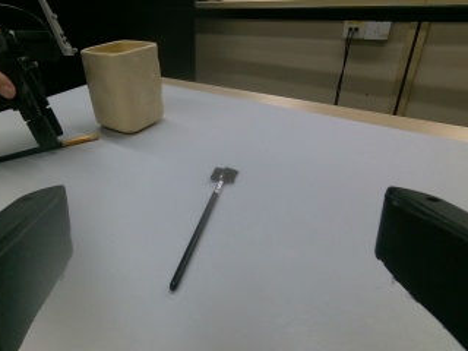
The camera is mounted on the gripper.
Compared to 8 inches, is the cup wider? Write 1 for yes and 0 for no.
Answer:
0
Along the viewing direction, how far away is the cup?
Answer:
15.4 inches.
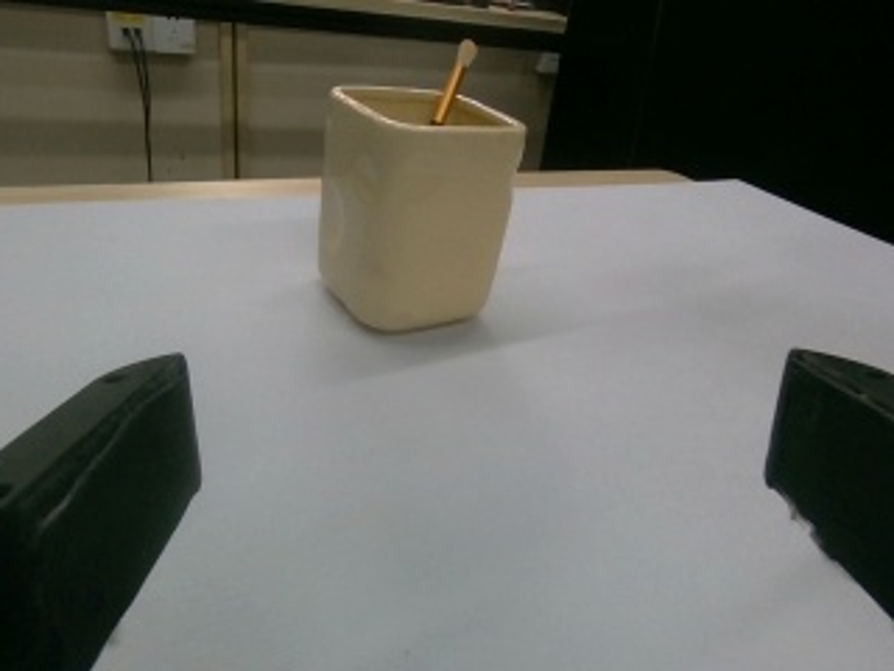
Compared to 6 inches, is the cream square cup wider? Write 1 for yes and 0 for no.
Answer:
0
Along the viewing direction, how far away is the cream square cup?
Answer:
11.0 inches.
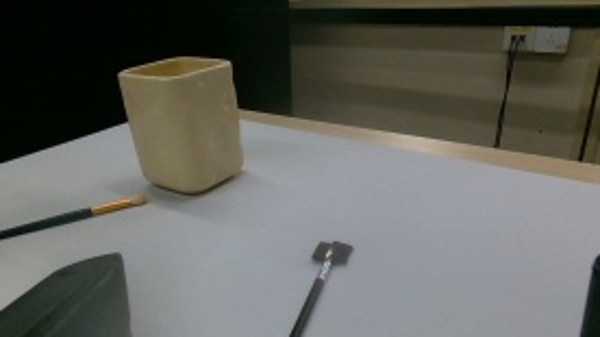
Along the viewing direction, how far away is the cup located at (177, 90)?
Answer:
15.5 inches.
